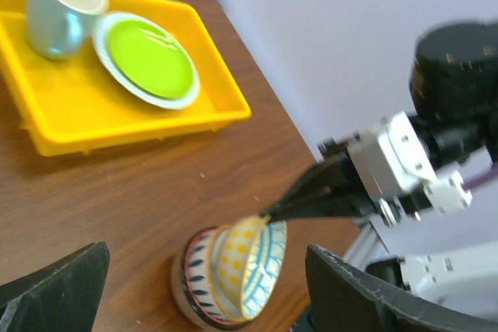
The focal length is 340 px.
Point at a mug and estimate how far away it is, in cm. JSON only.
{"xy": [64, 10], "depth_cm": 38.8}
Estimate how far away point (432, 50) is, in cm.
25.0
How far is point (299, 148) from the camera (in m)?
0.804
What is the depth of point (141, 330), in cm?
39.5
